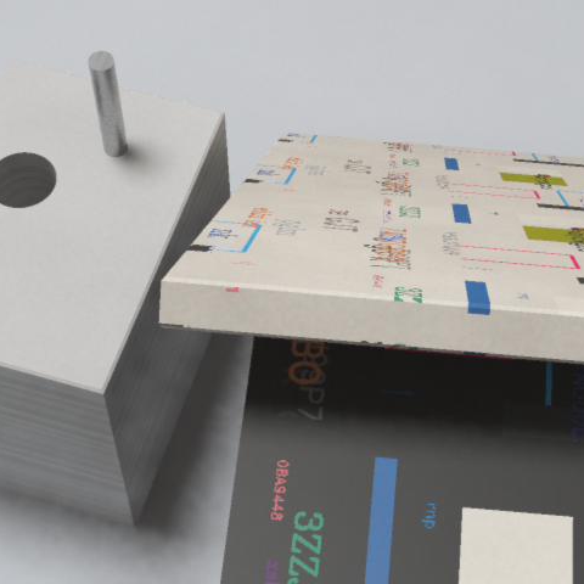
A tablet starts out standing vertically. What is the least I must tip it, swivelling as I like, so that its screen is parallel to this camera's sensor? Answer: about 58°
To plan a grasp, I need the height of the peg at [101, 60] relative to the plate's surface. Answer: about 3 centimetres
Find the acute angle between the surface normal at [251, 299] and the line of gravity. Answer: about 44°
